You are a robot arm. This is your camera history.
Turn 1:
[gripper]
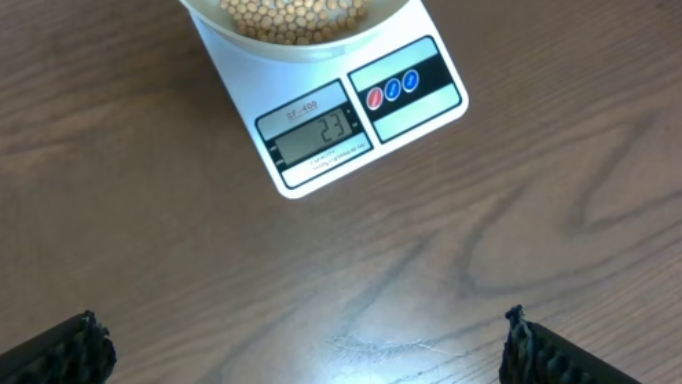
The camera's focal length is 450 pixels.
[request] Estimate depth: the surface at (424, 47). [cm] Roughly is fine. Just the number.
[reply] 32
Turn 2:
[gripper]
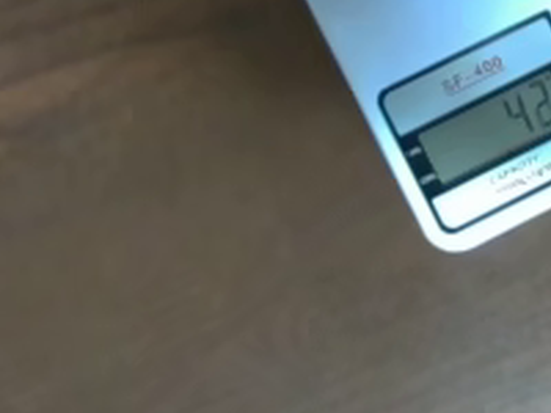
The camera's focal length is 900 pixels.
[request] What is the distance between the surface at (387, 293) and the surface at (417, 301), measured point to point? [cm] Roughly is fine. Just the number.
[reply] 1
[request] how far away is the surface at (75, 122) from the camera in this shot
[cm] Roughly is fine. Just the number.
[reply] 36
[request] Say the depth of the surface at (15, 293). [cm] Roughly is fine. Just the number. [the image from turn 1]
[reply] 30
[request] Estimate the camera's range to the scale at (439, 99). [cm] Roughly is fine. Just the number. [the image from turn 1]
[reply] 32
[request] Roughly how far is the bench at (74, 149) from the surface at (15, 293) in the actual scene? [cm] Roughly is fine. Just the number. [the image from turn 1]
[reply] 11
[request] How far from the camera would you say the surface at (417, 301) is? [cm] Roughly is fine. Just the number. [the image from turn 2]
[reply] 32
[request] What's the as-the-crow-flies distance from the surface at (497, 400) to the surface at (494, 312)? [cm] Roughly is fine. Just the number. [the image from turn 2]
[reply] 3
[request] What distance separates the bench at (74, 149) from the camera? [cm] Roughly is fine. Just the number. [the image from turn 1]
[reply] 31
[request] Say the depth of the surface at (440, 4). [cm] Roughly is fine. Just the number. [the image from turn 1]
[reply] 35
